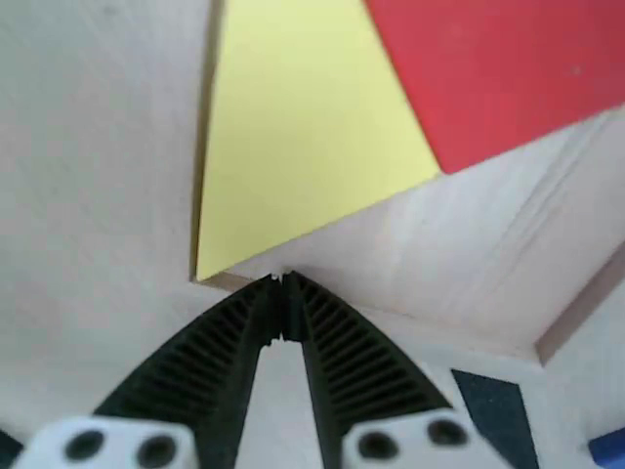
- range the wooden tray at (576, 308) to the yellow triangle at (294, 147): 8.8 centimeters
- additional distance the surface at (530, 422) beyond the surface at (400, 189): 5.1 centimeters
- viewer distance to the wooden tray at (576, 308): 12.1 centimeters
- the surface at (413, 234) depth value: 11.2 centimeters
